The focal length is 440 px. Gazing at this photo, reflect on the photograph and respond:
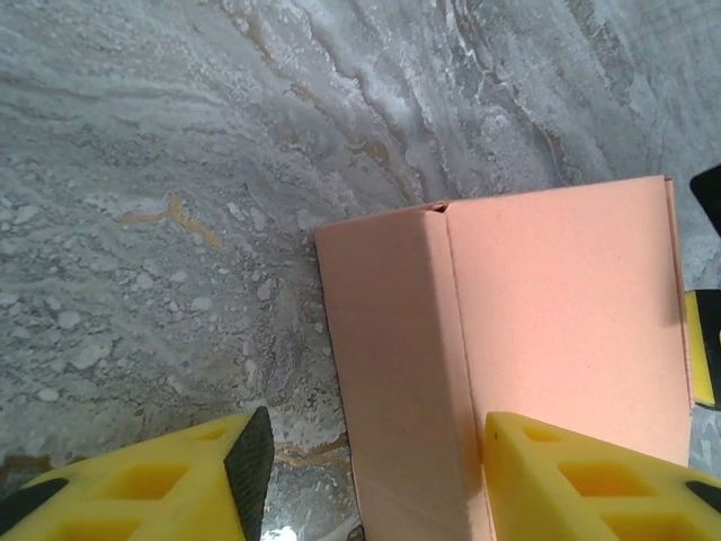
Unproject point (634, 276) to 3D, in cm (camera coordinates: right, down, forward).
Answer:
(9.5, 0.2, 15.5)

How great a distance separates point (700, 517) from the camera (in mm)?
54

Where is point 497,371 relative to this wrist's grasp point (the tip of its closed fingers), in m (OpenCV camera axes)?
(0.028, -0.012, 0.007)

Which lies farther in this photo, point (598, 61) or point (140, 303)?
point (598, 61)

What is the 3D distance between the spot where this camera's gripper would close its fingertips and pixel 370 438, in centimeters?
2.1

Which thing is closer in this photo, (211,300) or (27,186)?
(27,186)

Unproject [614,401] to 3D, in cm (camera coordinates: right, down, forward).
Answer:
(8.0, 4.2, 14.1)

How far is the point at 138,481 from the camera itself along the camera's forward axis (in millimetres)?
70

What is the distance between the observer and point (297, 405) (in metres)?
0.11

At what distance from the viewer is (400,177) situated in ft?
0.46

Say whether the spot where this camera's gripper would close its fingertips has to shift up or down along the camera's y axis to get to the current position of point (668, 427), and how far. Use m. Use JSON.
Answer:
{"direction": "down", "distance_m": 0.027}

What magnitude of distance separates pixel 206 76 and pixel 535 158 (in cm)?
14.8

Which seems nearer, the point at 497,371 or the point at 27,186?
the point at 27,186

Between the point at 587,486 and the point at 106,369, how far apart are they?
87 mm

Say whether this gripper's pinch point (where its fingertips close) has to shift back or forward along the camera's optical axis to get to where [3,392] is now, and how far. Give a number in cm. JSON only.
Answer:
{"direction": "back", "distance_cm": 1.9}

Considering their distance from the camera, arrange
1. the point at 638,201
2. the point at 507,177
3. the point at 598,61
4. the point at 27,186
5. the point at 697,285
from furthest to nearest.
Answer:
the point at 697,285
the point at 598,61
the point at 507,177
the point at 638,201
the point at 27,186

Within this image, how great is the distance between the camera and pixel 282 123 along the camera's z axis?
0.11 meters

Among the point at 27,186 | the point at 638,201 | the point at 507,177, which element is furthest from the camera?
the point at 507,177

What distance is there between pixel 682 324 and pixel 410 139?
14.4cm

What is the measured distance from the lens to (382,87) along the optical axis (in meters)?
0.14

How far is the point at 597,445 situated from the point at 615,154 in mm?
239

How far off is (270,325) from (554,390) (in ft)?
0.25

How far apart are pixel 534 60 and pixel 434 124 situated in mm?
86

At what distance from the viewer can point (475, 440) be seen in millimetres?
92

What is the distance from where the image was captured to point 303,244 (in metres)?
0.11

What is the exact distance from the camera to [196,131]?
9.7 centimetres

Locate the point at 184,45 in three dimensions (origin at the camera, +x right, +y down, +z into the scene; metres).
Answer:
(-0.040, -0.050, 0.096)
